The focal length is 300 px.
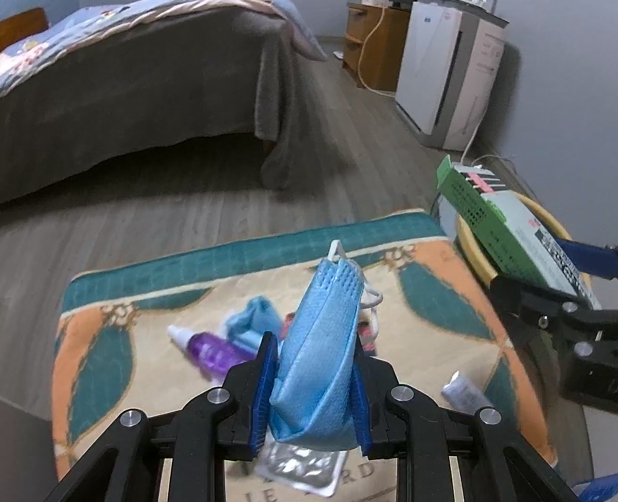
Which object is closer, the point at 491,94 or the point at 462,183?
the point at 462,183

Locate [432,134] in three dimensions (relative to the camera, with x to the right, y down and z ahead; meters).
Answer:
(0.468, -0.451, 0.998)

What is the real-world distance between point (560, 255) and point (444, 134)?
104.7cm

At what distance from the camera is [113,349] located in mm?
249

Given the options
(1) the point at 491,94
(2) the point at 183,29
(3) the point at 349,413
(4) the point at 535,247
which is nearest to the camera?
(3) the point at 349,413

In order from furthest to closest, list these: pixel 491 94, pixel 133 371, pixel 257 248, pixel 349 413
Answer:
pixel 491 94 → pixel 257 248 → pixel 133 371 → pixel 349 413

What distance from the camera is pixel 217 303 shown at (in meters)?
0.294

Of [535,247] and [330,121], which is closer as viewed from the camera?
[535,247]

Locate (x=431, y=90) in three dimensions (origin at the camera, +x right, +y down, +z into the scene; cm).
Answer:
(44.8, -60.2, 91.1)

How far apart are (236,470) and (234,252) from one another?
0.230 meters

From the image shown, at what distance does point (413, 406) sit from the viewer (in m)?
0.066

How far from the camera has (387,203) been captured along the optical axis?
78.8 centimetres

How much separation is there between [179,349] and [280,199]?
55.9cm

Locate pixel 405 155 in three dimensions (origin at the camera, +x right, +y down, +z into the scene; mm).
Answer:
(340, -342, 973)

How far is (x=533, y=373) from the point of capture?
46.6 cm

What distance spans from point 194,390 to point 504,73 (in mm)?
1301

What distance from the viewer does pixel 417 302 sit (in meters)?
0.304

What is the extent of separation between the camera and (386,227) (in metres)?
0.364

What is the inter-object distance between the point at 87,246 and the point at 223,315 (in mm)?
617

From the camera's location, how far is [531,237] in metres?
0.120

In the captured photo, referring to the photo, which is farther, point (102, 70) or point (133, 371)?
point (102, 70)

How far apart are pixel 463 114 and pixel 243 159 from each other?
82.2cm

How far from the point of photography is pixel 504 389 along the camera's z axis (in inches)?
9.15
